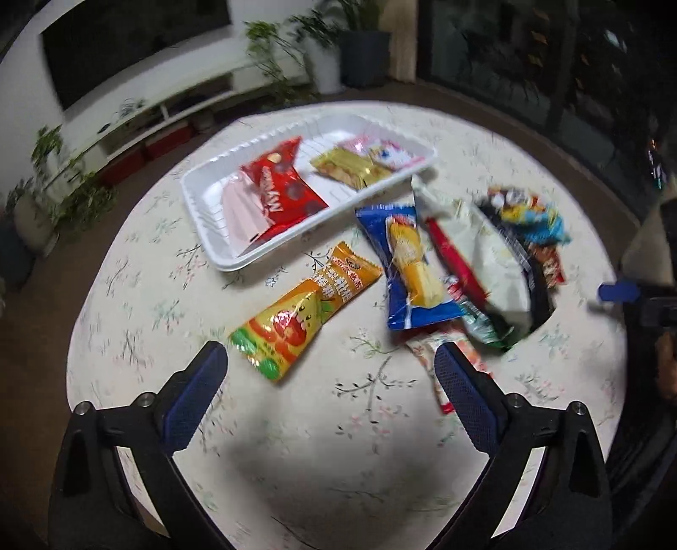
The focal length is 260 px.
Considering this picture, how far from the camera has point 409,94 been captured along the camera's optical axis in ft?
5.884

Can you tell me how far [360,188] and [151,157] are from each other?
76.45 inches

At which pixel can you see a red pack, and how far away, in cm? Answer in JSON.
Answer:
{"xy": [279, 191], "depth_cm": 26.4}

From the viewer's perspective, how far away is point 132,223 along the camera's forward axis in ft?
1.096

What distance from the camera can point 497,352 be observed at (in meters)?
0.195

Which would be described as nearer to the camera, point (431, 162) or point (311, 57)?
point (431, 162)

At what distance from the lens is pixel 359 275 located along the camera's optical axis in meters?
0.233

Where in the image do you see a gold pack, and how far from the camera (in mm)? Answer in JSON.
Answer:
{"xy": [351, 169], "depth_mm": 329}

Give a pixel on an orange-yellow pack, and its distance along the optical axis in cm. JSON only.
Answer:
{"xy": [305, 313], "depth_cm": 20.5}

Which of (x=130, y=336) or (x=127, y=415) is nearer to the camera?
(x=127, y=415)

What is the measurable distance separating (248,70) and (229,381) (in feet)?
6.446

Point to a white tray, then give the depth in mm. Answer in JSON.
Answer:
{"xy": [202, 199], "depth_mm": 337}

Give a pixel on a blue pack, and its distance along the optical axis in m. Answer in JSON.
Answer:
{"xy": [408, 266], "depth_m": 0.207}

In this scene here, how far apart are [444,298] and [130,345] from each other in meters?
0.317

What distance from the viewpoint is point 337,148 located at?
1.201 feet

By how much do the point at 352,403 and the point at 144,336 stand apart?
0.728 feet

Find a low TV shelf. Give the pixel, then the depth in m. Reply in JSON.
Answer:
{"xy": [169, 105], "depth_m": 1.349}

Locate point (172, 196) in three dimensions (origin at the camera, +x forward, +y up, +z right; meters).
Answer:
(0.358, 0.126, -0.258)

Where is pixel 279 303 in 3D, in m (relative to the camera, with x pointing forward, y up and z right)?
(0.207, -0.024, -0.041)

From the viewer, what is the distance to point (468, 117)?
1553 millimetres

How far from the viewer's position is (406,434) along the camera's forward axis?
16.9 centimetres

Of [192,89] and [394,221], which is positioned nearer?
[394,221]

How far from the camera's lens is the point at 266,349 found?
185 mm
